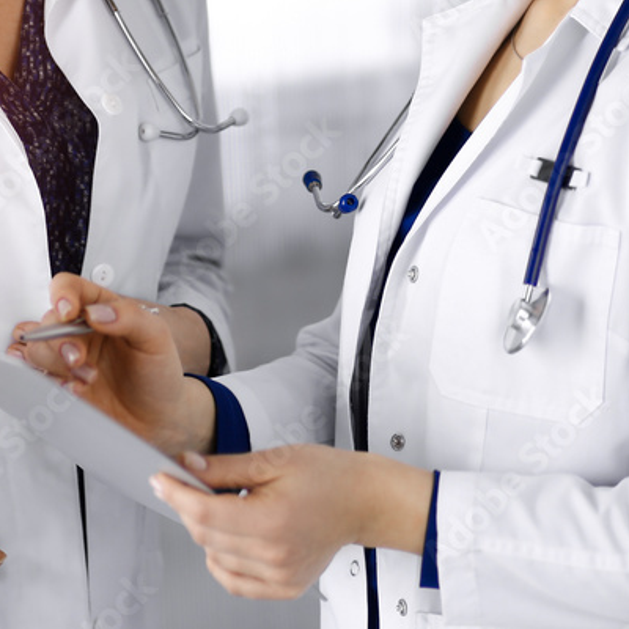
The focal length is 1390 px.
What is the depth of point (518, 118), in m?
0.922
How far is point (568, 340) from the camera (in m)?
0.852
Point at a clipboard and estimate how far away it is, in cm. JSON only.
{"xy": [24, 398], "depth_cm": 83.3}
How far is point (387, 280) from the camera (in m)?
0.978
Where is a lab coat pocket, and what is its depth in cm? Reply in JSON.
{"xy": [488, 312], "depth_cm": 89.0}
